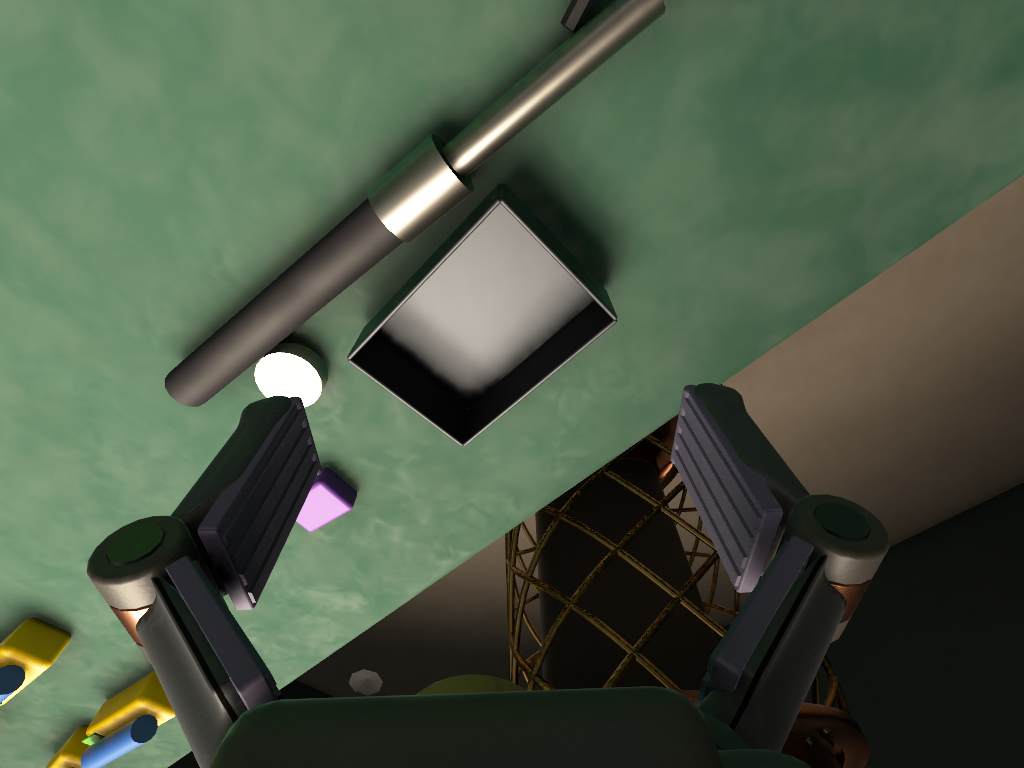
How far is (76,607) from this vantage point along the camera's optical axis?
546 mm

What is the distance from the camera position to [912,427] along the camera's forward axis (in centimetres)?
138.5

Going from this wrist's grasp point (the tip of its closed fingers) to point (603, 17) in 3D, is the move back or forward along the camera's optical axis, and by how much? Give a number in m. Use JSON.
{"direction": "forward", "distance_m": 0.115}

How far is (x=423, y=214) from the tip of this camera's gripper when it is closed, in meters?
0.197

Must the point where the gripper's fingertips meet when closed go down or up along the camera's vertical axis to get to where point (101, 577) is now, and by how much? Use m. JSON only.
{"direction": "down", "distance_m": 0.020}

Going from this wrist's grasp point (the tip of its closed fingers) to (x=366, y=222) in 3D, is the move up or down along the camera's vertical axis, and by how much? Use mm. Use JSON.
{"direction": "up", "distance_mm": 106}

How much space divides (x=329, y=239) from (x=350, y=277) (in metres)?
0.025

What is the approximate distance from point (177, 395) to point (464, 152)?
10.45 inches

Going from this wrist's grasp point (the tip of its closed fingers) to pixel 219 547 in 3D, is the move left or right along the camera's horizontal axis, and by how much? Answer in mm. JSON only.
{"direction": "left", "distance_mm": 49}

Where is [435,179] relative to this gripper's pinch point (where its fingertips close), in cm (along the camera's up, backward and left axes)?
(12.4, -14.5, 3.8)

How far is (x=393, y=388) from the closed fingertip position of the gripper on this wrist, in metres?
0.219

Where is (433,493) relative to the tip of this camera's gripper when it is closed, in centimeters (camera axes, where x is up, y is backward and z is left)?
(-8.7, -32.0, 6.6)

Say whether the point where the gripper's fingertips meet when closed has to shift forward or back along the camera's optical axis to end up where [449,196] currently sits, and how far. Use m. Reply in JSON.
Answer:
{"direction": "forward", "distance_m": 0.152}

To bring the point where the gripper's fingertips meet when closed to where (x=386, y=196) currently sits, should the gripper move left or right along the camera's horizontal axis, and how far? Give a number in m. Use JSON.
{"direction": "left", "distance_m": 0.067}

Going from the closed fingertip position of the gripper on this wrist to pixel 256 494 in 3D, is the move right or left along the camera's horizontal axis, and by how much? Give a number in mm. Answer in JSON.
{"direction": "left", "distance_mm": 48}

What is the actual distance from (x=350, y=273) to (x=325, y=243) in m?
0.022

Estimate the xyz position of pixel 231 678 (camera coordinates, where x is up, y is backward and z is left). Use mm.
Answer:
(-40, -69, 38)

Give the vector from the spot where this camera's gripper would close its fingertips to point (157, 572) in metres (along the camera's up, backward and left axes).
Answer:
(-0.020, 0.052, 0.054)

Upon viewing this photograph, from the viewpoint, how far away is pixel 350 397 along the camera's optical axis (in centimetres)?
40.2

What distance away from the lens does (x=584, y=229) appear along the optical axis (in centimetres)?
33.2
